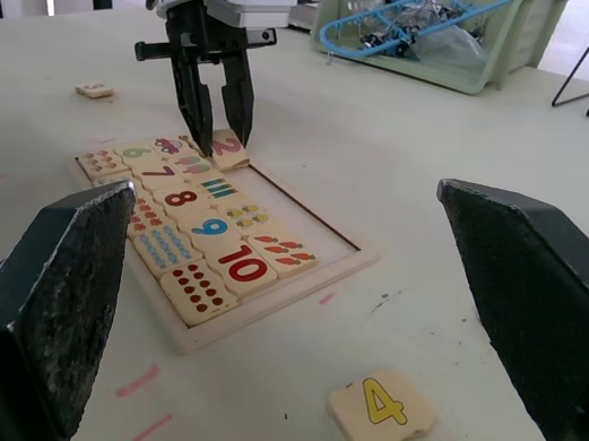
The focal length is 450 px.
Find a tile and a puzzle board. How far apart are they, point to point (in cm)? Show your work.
Tile: at (195, 288), depth ≈ 22.2 cm
Puzzle board: at (270, 279), depth ≈ 23.1 cm
Offset across the image ≈ 3.9 cm
Depth offset = 23.1 − 22.2 = 0.9 cm
Straight-line distance = √(offset across the image² + depth offset²) = √(3.9² + 0.9²) = 4.0 cm
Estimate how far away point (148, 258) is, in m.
0.24
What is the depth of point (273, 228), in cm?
27.0
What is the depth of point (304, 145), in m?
0.38
